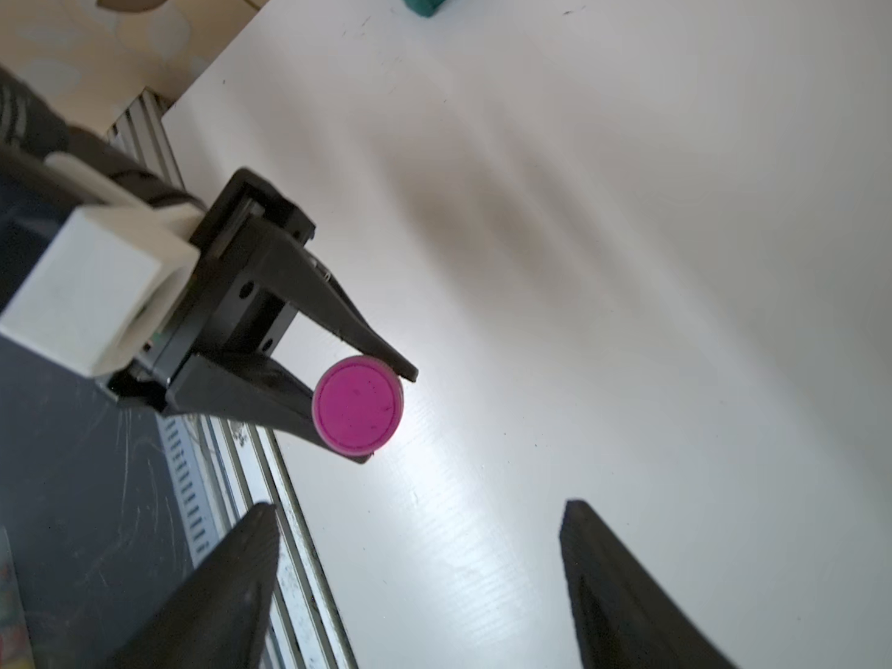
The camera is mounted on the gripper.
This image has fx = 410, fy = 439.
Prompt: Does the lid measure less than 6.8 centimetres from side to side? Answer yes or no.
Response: Yes

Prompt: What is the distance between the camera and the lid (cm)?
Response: 15.9 centimetres

